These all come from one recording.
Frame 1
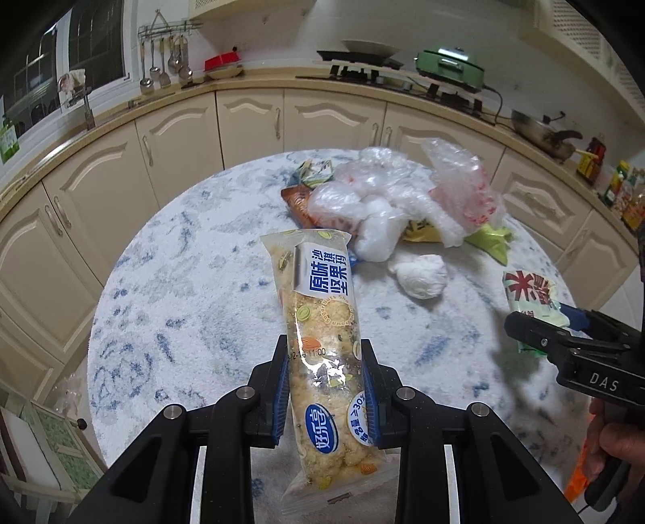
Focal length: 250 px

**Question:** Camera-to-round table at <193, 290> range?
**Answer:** 8.0in.

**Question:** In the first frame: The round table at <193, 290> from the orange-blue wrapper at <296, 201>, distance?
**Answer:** 5.1in.

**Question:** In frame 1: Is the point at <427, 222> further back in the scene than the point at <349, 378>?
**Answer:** Yes.

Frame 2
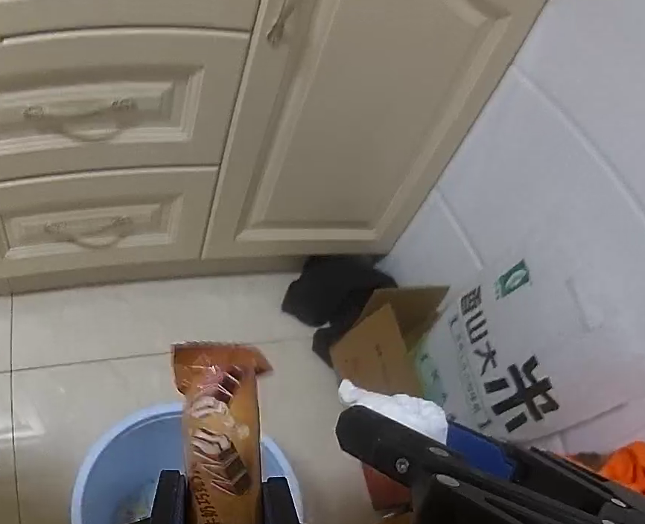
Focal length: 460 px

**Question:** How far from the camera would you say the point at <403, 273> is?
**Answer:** 36.3in.

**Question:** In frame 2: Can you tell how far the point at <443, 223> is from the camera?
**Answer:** 32.3in.

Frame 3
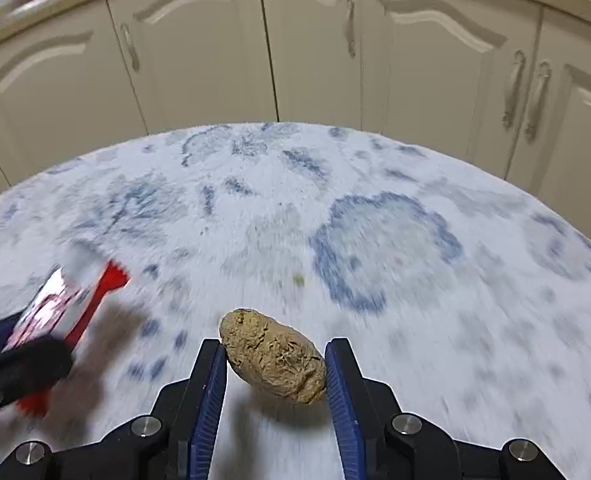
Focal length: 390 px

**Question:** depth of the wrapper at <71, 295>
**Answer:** 5.2in.

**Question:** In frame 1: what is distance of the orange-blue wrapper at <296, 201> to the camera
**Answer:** 9.6in.

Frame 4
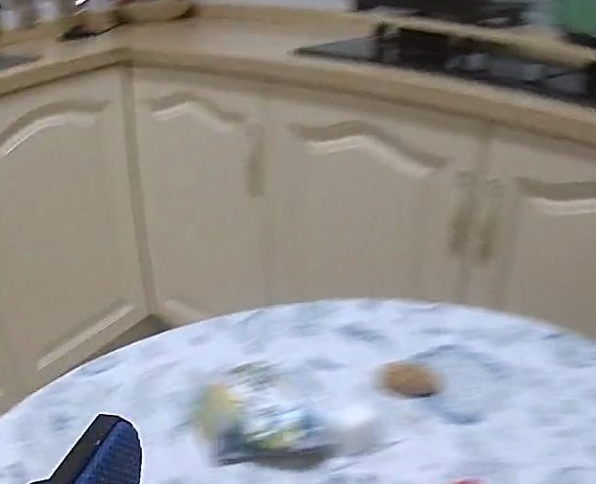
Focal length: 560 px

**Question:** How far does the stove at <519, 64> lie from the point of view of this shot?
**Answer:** 37.8in.

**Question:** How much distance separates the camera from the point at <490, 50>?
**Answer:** 38.1in.

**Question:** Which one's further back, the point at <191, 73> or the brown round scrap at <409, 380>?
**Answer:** The point at <191, 73>.

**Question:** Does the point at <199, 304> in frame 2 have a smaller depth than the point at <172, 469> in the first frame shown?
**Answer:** No.

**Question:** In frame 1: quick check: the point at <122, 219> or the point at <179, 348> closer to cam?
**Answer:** The point at <179, 348>.

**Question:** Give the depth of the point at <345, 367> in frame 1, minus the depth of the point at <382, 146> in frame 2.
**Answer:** -23.6in.

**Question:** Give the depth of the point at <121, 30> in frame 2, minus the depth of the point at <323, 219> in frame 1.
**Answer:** 8.5in.

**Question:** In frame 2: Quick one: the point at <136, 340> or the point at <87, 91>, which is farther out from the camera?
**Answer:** The point at <136, 340>.

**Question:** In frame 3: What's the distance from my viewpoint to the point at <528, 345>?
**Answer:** 5.6in.

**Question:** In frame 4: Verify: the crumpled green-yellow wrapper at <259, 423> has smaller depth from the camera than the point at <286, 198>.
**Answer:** Yes.

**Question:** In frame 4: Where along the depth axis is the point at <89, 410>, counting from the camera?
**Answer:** 13.1in.

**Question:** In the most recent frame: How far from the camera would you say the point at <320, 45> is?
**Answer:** 43.2in.

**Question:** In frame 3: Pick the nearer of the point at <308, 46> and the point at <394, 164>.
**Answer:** The point at <394, 164>.

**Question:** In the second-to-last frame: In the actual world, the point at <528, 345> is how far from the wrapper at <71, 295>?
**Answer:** 7.3in.

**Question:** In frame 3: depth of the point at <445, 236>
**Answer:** 7.4in.

